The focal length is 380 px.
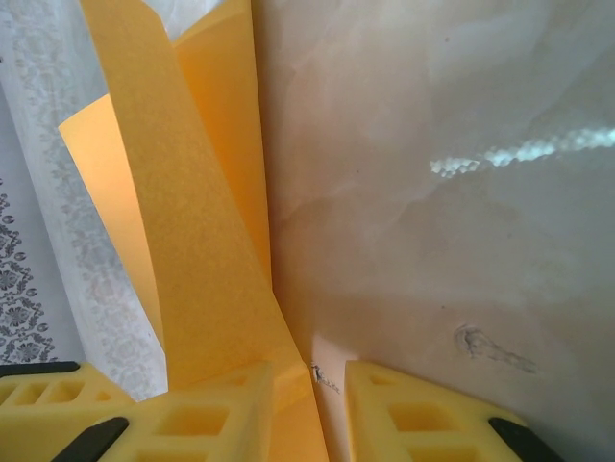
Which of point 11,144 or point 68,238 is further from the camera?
point 11,144

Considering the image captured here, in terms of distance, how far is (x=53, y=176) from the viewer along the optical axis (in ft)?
1.248

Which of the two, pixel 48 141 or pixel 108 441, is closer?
pixel 108 441

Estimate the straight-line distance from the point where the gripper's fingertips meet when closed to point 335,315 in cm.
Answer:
1.7

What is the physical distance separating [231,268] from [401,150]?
0.154 ft

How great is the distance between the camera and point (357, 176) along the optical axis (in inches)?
3.08

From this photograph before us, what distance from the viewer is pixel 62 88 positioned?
25.7 cm

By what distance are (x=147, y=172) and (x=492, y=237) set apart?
6.8 centimetres

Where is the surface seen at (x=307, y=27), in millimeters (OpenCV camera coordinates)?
(0, -43, 78)

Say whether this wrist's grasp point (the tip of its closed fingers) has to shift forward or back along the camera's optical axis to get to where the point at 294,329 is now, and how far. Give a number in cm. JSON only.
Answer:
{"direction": "forward", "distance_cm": 1.8}

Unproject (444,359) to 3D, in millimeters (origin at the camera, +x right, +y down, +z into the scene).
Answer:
(27, 24, 73)

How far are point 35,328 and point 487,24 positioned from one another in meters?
0.727

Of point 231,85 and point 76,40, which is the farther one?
point 76,40

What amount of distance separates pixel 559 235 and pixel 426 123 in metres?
0.027

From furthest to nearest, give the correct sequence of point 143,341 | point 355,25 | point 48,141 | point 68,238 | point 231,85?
1. point 68,238
2. point 48,141
3. point 143,341
4. point 231,85
5. point 355,25

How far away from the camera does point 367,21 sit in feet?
0.222

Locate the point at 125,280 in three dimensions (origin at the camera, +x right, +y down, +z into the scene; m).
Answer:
(-0.124, 0.031, 0.256)

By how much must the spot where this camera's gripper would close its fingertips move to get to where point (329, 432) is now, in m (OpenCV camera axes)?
(0.006, 0.023, 0.017)

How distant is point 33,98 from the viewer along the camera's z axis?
0.360m

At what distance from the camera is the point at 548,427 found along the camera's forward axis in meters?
0.061

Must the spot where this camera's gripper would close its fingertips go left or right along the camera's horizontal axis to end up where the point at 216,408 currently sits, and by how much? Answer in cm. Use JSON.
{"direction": "left", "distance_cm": 1.7}

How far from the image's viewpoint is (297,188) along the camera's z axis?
3.70 inches

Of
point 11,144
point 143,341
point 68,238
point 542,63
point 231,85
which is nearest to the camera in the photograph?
point 542,63

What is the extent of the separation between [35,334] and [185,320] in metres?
0.662

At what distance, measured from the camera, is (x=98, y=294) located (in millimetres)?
350

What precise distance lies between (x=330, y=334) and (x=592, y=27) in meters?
0.079

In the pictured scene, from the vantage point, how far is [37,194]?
0.525 m
